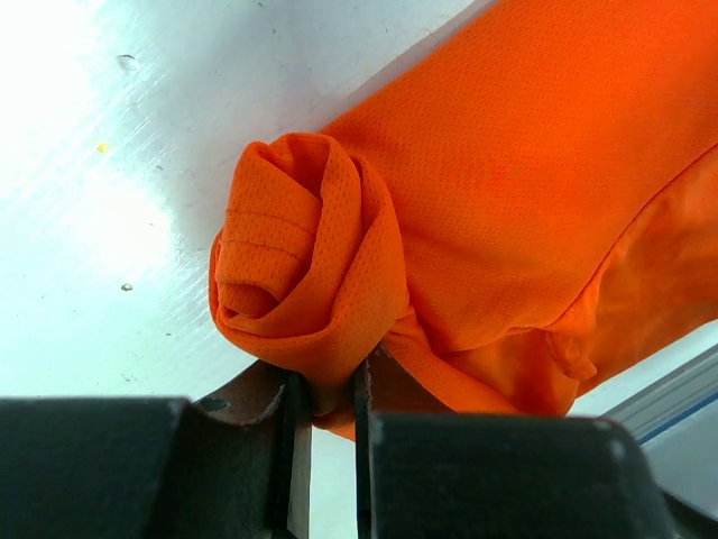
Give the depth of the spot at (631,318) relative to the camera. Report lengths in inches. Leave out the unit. 8.0
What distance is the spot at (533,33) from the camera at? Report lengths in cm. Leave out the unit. 11.5
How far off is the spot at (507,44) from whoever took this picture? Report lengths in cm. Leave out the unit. 11.5
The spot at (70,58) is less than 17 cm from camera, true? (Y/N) Y.
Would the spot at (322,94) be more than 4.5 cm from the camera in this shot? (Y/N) Y.
